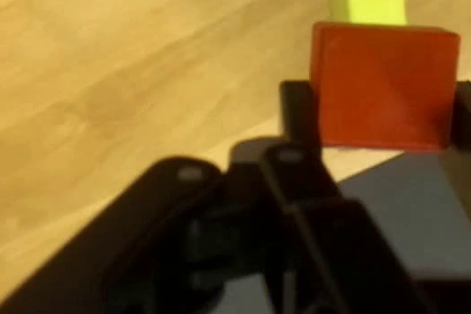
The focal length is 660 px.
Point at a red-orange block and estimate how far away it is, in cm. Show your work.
Position in the image: (384, 68)
Edges: (310, 82), (454, 91)
Apparent size = √((454 − 310)² + (91 − 82)²) = 144 px
Real size ≈ 3.4 cm
Depth = focal length × real size / apparent size = 660 × 3.4 / 144 = 15.6 cm
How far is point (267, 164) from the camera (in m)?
0.12
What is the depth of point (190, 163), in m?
0.12
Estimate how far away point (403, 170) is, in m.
0.45
